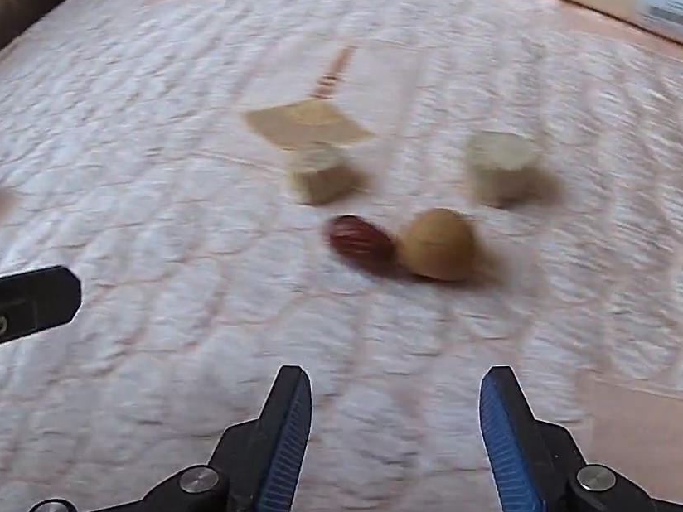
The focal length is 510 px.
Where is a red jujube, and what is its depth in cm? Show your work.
Location: (360, 243)
Edges: (327, 225), (396, 261)
Size in pixels = √((396 − 327)² + (261 − 225)²) = 78 px
Real size ≈ 2.9 cm
Depth = focal length × real size ÷ size in pixels = 510 × 2.9 ÷ 78 = 19.0 cm
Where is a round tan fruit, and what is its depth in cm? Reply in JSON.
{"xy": [439, 243], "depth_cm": 18.0}
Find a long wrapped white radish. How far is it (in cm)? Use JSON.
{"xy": [657, 5], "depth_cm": 28.0}
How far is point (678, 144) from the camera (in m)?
0.234
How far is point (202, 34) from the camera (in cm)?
34.5
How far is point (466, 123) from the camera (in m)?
0.252
